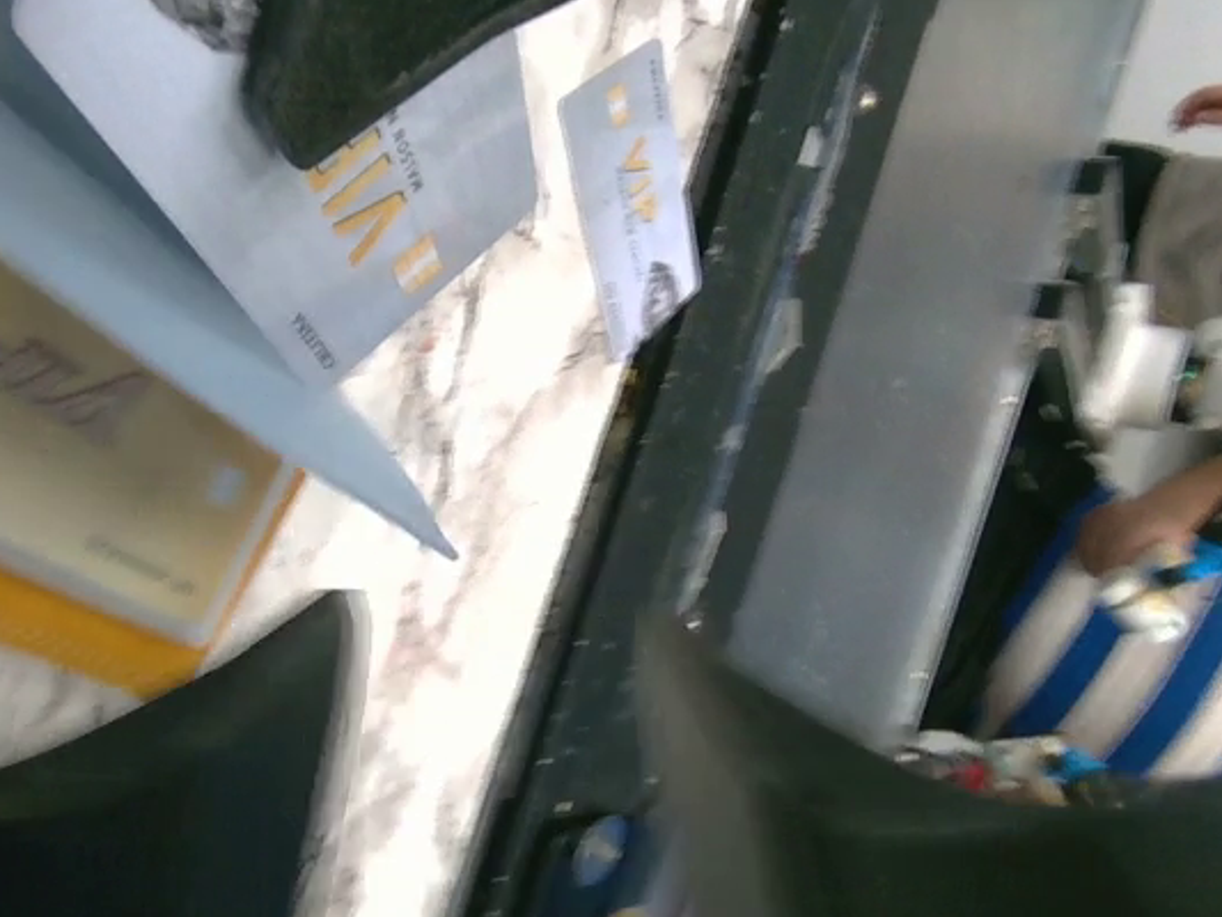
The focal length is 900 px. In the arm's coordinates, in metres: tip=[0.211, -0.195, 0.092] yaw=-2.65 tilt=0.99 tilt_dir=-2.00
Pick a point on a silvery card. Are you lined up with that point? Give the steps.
Silvery card: at (613, 115)
Going straight down, the gripper lands at: (248, 534)
Offset right in the image: about 0.138 m
Offset up in the image: about 0.091 m
Image right, in the arm's axes = (cos(yaw), sin(yaw)) = (cos(-2.65), sin(-2.65)) = (-0.882, -0.472)
Image up, in the arm's axes = (-sin(yaw), cos(yaw)) = (0.472, -0.882)
Move = offset right * image right + offset up * image up = 0.138 * (-0.882, -0.472) + 0.091 * (0.472, -0.882) = (-0.079, -0.145) m
Goal = tip + move = (0.211, -0.195) + (-0.079, -0.145) = (0.132, -0.340) m
Length of the move = sqrt((-0.079)^2 + (-0.145)^2) = 0.165 m
Lined up (within 0.02 m)? 0.165 >= 0.02, so no
